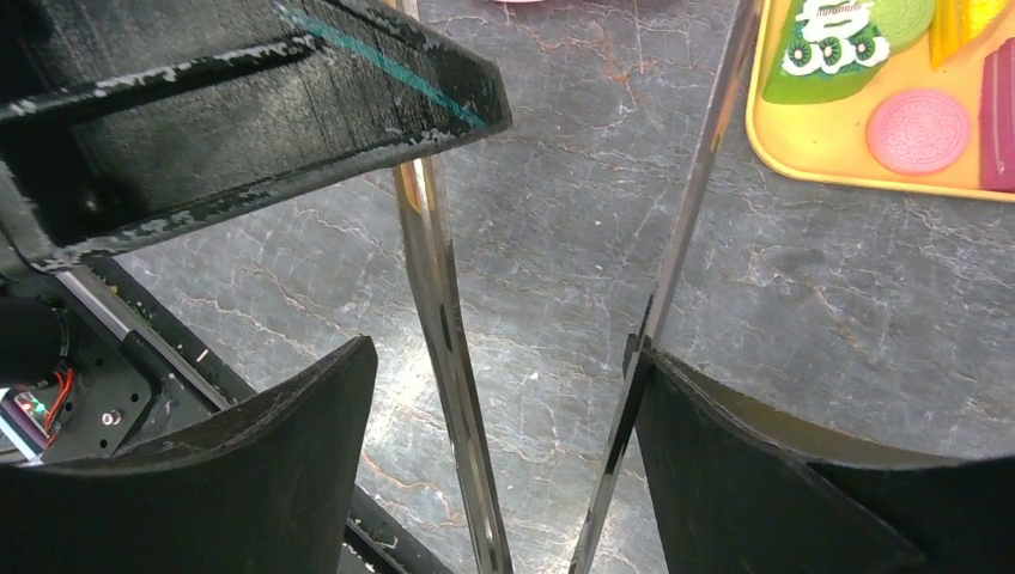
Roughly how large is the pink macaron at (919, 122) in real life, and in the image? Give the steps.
True size ~ 4.5 cm
Edges: (919, 89), (919, 175)
Size in the image = 175 - 89 = 86 px
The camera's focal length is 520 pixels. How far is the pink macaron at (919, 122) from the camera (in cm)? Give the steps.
Depth = focal length * true size / size in the image = 520 * 4.5 / 86 = 27.2 cm
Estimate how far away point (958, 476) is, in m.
0.043
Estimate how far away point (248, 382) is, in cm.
34.4
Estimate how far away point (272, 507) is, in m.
0.084
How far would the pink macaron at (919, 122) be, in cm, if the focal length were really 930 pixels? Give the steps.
Depth = focal length * true size / size in the image = 930 * 4.5 / 86 = 48.7 cm
